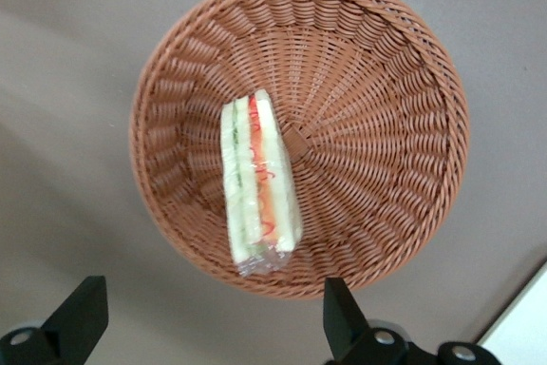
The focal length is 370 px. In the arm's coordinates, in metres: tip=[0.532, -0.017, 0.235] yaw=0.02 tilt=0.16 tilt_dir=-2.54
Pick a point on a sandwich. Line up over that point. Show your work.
Sandwich: at (261, 181)
Where the gripper would land: (251, 190)
Gap right in the image ≈ 0.008 m
Gap up in the image ≈ 0.006 m
Image right, in the arm's axes = (cos(yaw), sin(yaw)) = (cos(0.02), sin(0.02)) = (1.000, 0.020)
Image up, in the arm's axes = (-sin(yaw), cos(yaw)) = (-0.020, 1.000)
Move = gap right * image right + gap up * image up = 0.008 * (1.000, 0.020) + 0.006 * (-0.020, 1.000) = (0.008, 0.006) m
Goal = tip + move = (0.532, -0.017) + (0.008, 0.006) = (0.540, -0.011) m
Distance to move = sqrt(0.008^2 + 0.006^2) = 0.010 m
Lined up before moving (within 0.02 m)? 0.010 < 0.02, so yes
